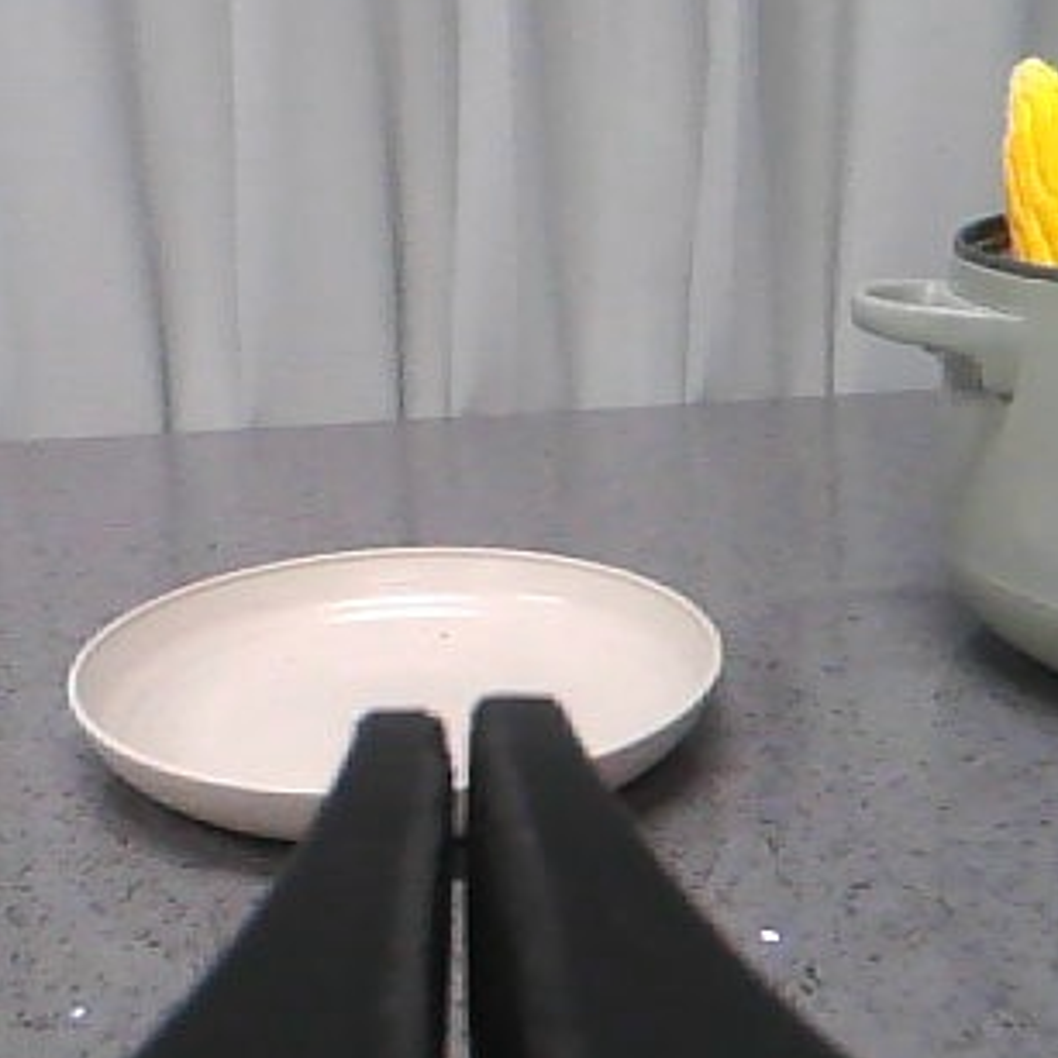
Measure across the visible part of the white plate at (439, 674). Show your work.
Real size ≈ 18.7 cm
Edge pixels: (89, 730), (715, 630)
Size in pixels = √((715 − 89)² + (730 − 630)²) = 634 px
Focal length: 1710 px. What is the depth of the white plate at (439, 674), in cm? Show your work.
Depth = focal length × real size / size in pixels = 1710 × 18.7 / 634 = 50.4 cm
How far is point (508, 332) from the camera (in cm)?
92.8
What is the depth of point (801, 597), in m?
0.62
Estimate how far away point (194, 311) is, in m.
0.93
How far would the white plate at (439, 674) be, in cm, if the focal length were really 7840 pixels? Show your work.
Depth = focal length × real size / size in pixels = 7840 × 18.7 / 634 = 231.2 cm
